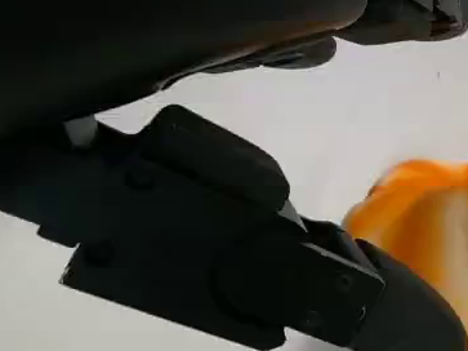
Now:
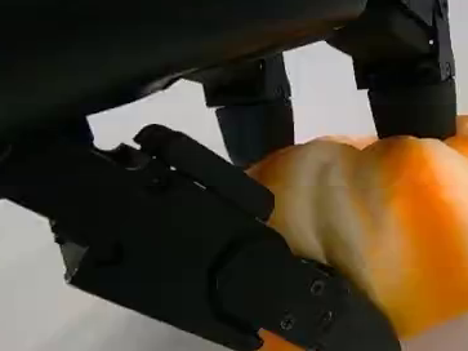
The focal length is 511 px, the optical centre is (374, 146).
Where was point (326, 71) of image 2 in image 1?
[347, 125]
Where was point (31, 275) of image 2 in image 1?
out of view
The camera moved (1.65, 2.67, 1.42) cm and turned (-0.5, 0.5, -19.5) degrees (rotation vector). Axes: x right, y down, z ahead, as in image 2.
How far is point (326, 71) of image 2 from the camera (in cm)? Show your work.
Match in image 1: (347, 125)
Lens distortion: small
Without the rotation = (347, 125) rotated by (0.5, -0.5, 19.5) degrees = (352, 112)
Shift in y = 112 - 71 = 41 px
Pixels from centre = 112 - 146 = -34 px
Depth = (focal length * move down - pixels from centre * move ahead) / shift = (511 * 2.67 - (-34) * 1.42) / 41 = (1364.37 - (-48.28)) / 41 = 1412.65 / 41 = 34.5 cm
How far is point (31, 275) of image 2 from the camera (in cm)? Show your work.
Match in image 1: out of view, so can't triangulate
Depth by eye: about 20.1 cm
